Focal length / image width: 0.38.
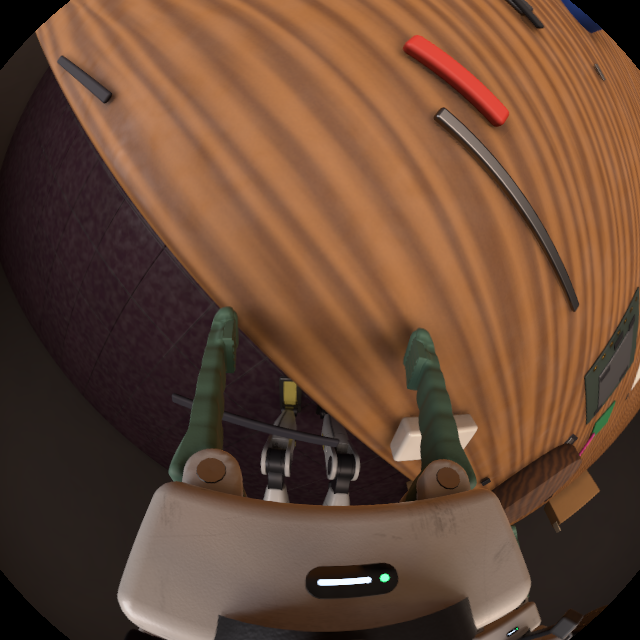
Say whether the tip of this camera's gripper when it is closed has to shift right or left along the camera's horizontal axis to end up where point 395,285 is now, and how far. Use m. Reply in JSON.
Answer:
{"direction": "right", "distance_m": 0.052}

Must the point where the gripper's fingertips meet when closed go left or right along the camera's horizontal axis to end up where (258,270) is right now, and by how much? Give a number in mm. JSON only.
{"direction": "left", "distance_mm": 47}

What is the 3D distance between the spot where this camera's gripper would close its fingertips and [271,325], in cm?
4.2

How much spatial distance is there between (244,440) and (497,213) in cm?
158.7

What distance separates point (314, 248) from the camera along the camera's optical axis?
160mm

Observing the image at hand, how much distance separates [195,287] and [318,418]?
90.6cm

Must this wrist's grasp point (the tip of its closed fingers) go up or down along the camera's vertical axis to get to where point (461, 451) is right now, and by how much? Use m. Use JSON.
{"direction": "down", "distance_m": 0.040}

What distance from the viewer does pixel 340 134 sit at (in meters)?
0.128

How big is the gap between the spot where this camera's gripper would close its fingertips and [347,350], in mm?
28

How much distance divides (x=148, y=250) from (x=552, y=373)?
51.79 inches

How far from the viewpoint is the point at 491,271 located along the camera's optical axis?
0.540 ft

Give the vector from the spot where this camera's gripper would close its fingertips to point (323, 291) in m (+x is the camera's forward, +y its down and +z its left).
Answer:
(-0.003, -0.033, 0.001)

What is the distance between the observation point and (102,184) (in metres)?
0.716

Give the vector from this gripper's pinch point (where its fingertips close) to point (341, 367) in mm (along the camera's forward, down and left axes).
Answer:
(23, 27, -15)

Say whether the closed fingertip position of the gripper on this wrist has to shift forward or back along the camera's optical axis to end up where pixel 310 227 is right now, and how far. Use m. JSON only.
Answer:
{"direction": "back", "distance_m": 0.022}

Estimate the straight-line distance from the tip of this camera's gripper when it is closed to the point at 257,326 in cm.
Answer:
5.2

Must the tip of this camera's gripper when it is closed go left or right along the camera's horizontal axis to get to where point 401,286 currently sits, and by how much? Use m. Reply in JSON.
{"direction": "right", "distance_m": 0.056}

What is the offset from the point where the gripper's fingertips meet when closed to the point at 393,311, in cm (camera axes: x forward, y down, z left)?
(0.3, -1.9, -5.2)

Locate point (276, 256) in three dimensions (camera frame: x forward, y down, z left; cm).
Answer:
(16.2, -4.4, 3.0)

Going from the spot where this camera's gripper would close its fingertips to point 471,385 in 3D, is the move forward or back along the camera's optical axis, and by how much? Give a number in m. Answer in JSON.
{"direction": "forward", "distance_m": 0.037}
